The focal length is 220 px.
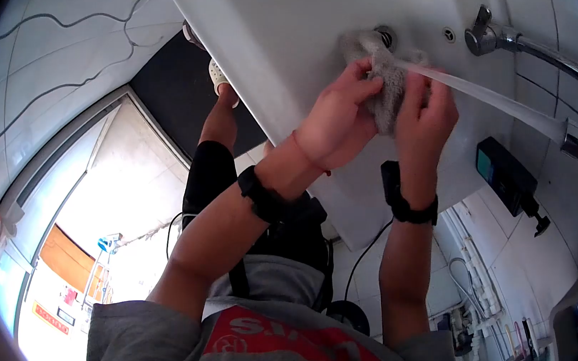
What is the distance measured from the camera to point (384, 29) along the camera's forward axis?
321mm

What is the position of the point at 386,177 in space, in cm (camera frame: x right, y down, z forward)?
(14.3, -0.3, 30.0)

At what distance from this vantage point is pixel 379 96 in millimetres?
212

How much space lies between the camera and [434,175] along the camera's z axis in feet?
0.76

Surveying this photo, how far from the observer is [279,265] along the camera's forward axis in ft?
1.40

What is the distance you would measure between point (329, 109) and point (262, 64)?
0.385ft

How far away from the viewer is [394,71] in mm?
199

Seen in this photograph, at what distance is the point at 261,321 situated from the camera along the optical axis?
223 millimetres

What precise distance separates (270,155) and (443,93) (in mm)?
203

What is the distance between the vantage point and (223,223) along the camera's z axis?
244mm

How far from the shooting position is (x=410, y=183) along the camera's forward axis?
237 millimetres

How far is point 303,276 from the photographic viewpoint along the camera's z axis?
0.43 m

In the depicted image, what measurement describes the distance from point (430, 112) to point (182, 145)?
4.531 feet

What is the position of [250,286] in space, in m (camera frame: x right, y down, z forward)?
(-0.073, 0.197, 0.369)

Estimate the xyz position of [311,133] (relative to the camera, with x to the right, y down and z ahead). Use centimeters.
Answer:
(2.2, -4.6, 21.1)
